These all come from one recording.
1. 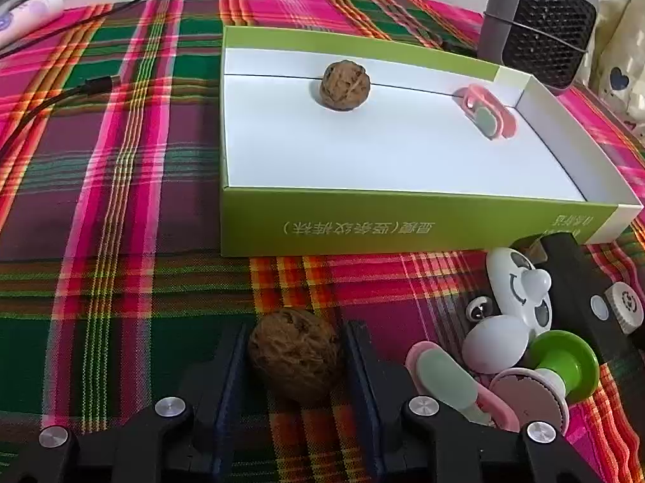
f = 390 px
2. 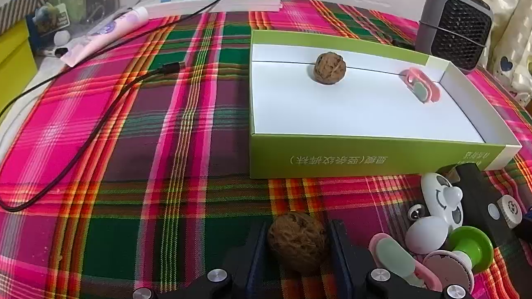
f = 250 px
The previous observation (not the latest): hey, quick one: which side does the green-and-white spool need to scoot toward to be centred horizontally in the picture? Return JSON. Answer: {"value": "left"}
